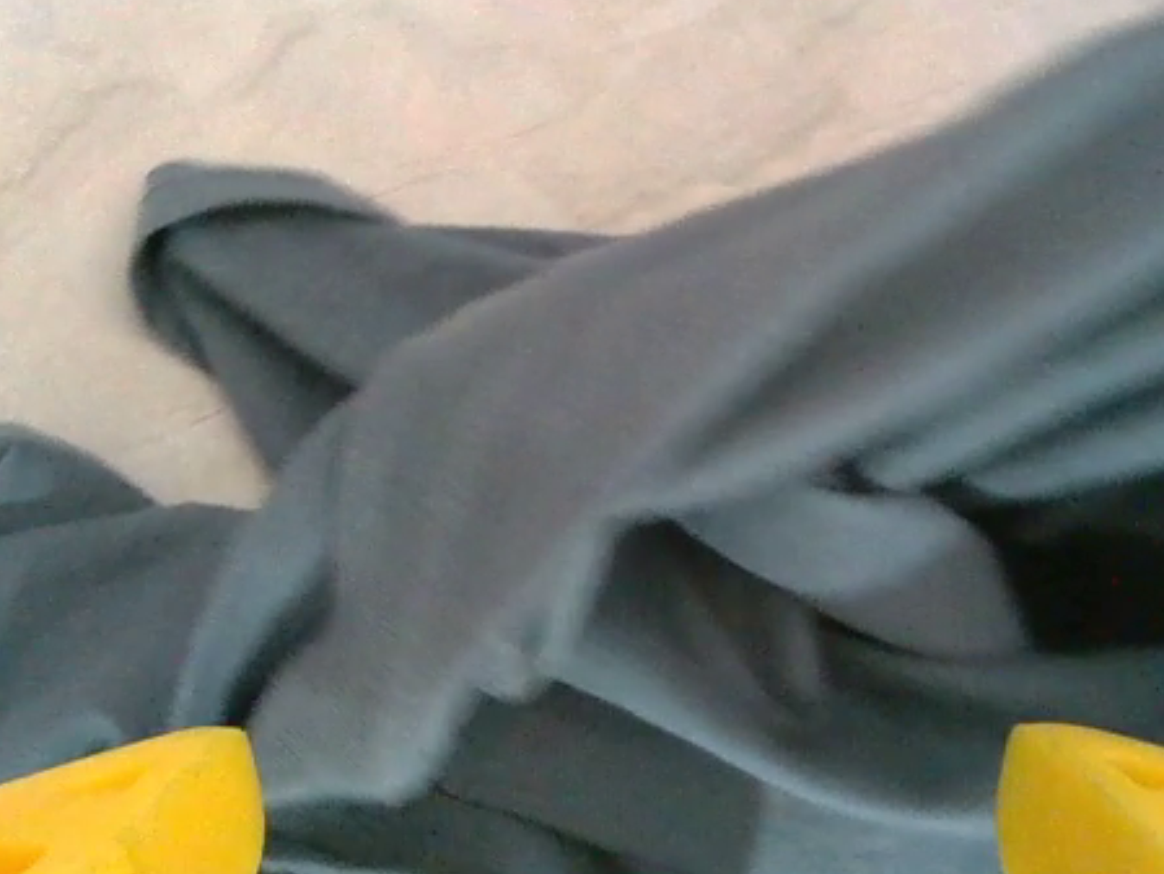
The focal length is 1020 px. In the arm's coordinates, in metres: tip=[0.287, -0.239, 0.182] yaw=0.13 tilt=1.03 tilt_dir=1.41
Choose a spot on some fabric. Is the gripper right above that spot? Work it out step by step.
Fabric: pixel (639, 615)
Spot straight below the gripper: (357, 871)
Gap right in the image ≈ 0.035 m
Gap up in the image ≈ 0.039 m
Image right, in the arm's axes = (cos(yaw), sin(yaw)) = (cos(0.13), sin(0.13)) = (0.992, 0.130)
Image up, in the arm's axes = (-sin(yaw), cos(yaw)) = (-0.130, 0.992)
Move = gap right * image right + gap up * image up = 0.035 * (0.992, 0.130) + 0.039 * (-0.130, 0.992) = (0.030, 0.043) m
New position = tip + move = (0.287, -0.239) + (0.030, 0.043) = (0.317, -0.196) m
Distance to move = sqrt(0.030^2 + 0.043^2) = 0.052 m
Lined up (within 0.02 m)? 0.052 >= 0.02, so no
